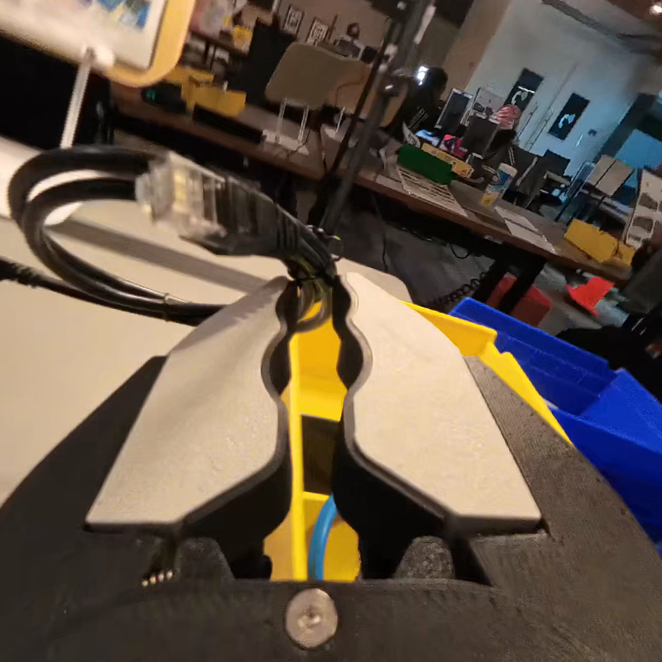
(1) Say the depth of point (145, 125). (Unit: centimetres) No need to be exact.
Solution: around 163 centimetres
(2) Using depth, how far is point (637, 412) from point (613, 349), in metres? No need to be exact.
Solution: around 1.65 metres
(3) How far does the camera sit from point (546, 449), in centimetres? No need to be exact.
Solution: around 8 centimetres
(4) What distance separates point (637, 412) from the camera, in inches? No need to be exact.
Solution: around 24 inches
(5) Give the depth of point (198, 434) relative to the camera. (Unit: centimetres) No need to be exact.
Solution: around 8 centimetres
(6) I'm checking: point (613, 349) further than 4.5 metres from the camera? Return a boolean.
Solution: false
